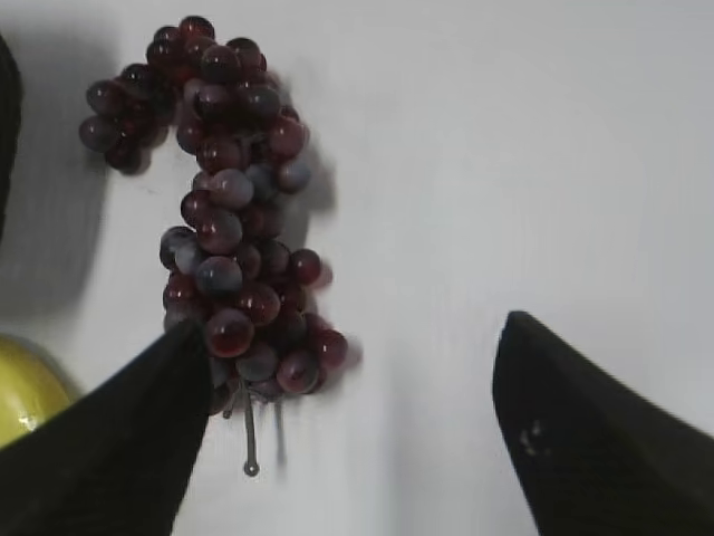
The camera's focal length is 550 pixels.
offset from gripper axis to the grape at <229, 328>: 5cm to the left; 5cm down
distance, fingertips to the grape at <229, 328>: 11cm
